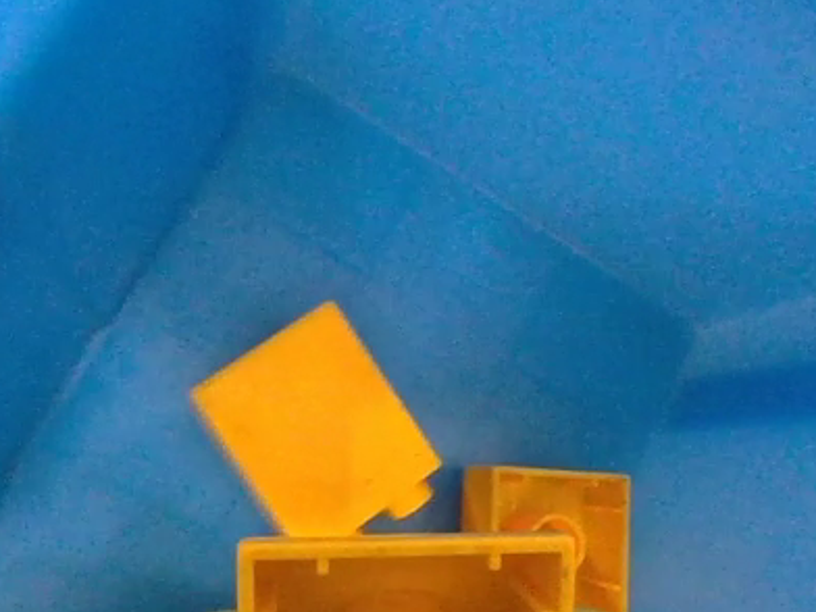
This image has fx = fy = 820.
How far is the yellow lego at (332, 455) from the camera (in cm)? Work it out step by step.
Physical size ≈ 3.8 cm
Opposite edges: (260, 346), (373, 516)
Size in the image = √((373 - 260)² + (516 - 346)²) = 204 px
Distance = focal length · physical size / size in the image = 820 · 3.8 / 204 = 15.3 cm
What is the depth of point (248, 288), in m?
0.182
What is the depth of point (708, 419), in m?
0.187
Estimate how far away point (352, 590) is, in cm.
8.5
